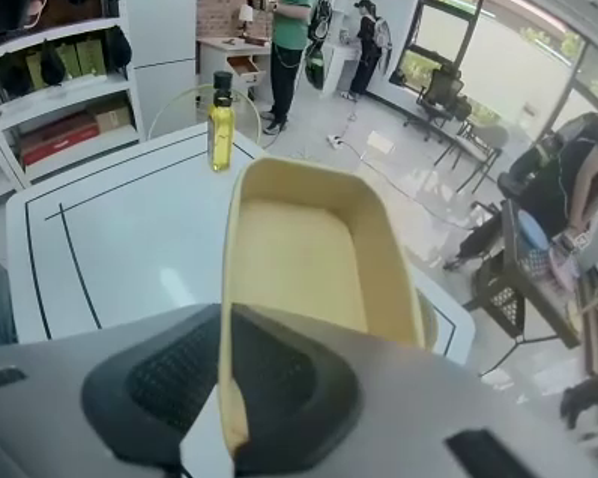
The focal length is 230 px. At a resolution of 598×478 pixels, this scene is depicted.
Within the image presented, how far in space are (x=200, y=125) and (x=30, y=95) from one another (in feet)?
4.795

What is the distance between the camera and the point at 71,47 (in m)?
0.605

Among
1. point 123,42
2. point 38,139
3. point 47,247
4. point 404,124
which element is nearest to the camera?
point 47,247

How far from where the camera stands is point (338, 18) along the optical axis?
8.135 feet

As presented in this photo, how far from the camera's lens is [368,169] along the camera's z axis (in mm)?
2159

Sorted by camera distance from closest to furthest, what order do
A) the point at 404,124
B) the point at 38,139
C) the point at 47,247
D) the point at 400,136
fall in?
1. the point at 47,247
2. the point at 38,139
3. the point at 400,136
4. the point at 404,124

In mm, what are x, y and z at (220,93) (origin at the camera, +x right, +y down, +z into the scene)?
(-123, -247, 319)

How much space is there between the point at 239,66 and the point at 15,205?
2104 millimetres

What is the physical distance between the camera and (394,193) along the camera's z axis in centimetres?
204.9

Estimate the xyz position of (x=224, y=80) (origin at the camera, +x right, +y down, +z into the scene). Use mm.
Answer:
(-110, -261, 302)

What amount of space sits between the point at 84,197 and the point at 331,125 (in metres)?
2.657

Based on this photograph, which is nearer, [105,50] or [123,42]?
[123,42]

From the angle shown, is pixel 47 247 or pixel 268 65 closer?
pixel 47 247

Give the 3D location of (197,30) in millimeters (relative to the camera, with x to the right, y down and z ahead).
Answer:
(-857, -2022, 1471)

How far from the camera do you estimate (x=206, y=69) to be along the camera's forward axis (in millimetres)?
1659

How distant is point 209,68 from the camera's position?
162.7cm

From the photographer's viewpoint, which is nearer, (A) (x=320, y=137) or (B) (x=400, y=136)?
(A) (x=320, y=137)

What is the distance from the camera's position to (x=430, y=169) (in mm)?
2551

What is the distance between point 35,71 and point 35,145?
0.543 metres

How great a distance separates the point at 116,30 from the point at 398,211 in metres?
2.384

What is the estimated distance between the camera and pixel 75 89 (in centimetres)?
74.6

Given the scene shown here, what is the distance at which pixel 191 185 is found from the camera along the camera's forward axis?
407 mm

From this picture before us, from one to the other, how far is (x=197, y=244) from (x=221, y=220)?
0.066m
